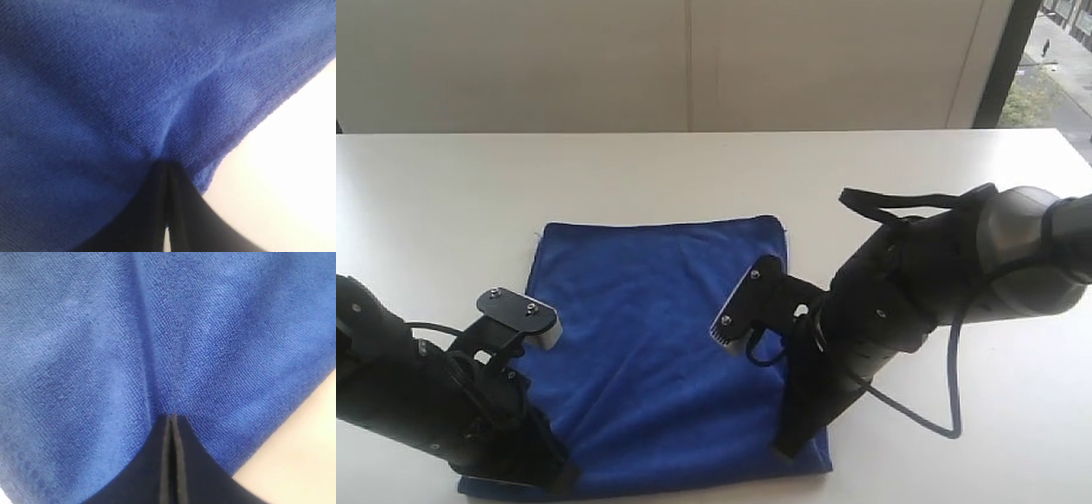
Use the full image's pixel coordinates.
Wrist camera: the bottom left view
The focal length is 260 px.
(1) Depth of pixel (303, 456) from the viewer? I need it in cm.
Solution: around 14 centimetres
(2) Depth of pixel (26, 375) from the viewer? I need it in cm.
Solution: around 11 centimetres
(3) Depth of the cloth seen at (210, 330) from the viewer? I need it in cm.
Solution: around 12 centimetres
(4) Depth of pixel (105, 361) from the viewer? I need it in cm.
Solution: around 12 centimetres
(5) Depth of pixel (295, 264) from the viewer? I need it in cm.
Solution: around 14 centimetres
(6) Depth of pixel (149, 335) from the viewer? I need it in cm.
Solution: around 12 centimetres
